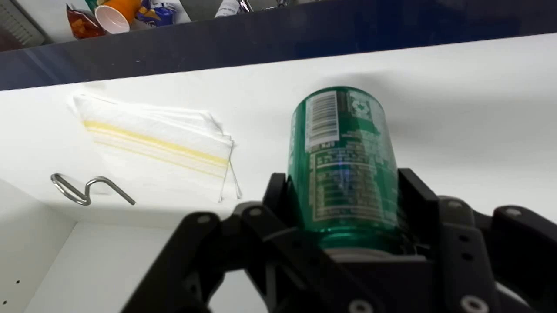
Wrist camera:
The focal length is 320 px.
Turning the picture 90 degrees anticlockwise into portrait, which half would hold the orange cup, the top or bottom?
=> bottom
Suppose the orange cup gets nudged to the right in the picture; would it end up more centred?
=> yes
